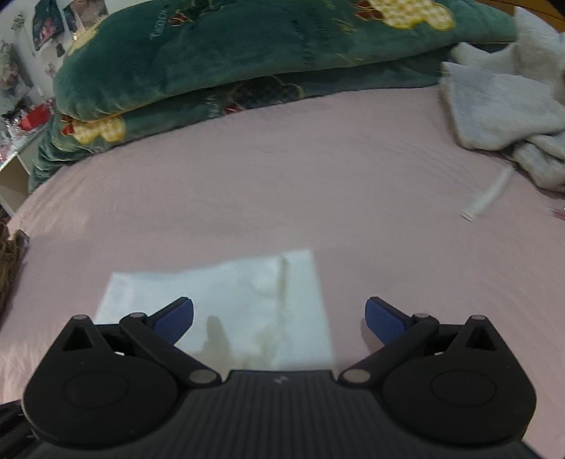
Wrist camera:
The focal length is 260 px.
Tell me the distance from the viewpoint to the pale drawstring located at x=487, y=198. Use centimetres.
approximately 23.3 centimetres
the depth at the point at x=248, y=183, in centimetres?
approximately 33.1 centimetres
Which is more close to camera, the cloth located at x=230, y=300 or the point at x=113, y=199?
the cloth located at x=230, y=300
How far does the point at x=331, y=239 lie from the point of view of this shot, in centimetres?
approximately 24.2 centimetres
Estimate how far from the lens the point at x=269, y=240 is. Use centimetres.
approximately 25.5 centimetres
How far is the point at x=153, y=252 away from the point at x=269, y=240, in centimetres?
approximately 13.9 centimetres
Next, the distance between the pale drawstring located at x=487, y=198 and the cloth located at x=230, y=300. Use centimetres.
approximately 30.1 centimetres
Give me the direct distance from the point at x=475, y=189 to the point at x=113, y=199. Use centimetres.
approximately 54.5 centimetres
